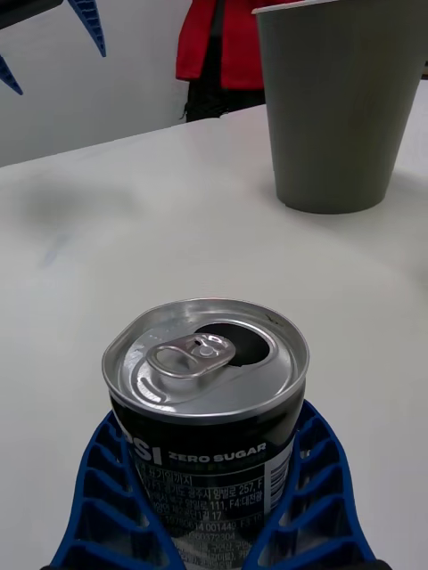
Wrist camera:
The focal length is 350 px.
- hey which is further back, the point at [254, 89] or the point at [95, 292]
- the point at [254, 89]
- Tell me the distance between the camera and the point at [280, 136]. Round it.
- 17 inches
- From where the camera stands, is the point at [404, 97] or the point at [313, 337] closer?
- the point at [313, 337]
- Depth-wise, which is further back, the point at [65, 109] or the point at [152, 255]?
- the point at [65, 109]
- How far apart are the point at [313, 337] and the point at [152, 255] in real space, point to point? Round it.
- 9 inches
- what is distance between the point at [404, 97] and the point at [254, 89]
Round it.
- 30 inches
